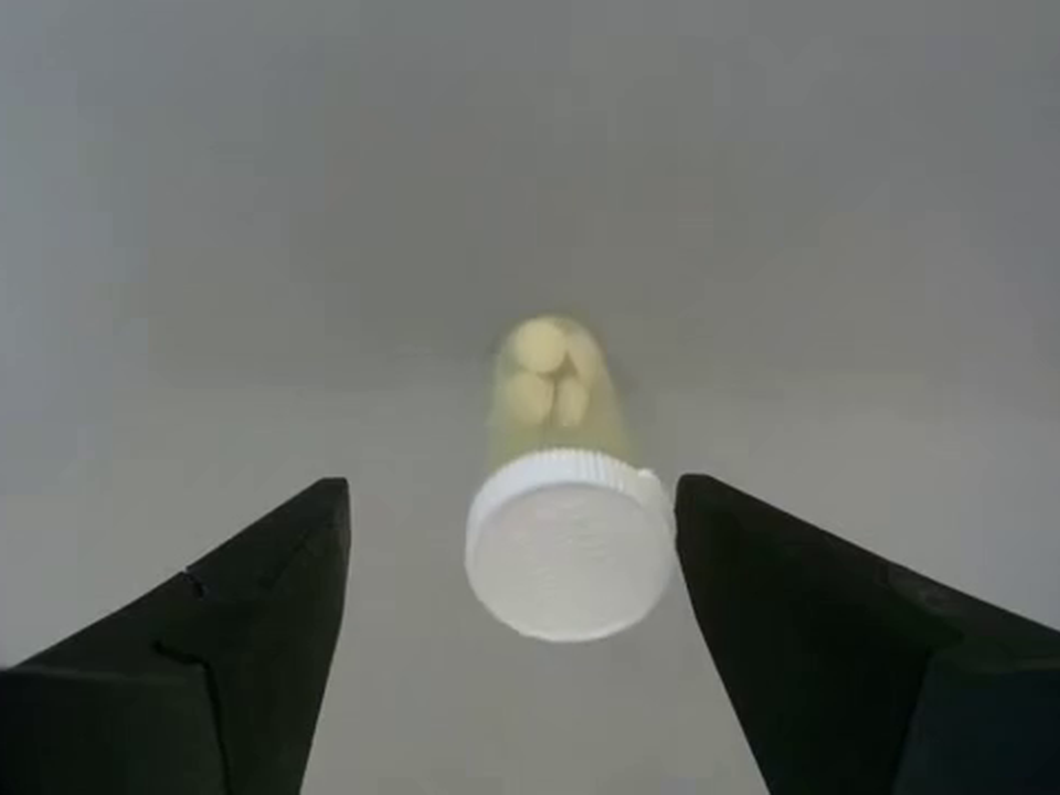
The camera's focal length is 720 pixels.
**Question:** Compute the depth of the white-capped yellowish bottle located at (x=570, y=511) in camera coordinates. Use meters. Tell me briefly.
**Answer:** The camera sees the white-capped yellowish bottle located at (x=570, y=511) at a depth of 0.087 m.

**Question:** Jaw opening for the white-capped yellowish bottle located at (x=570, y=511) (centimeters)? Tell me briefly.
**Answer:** The true width of the white-capped yellowish bottle located at (x=570, y=511) is 2.1 cm.

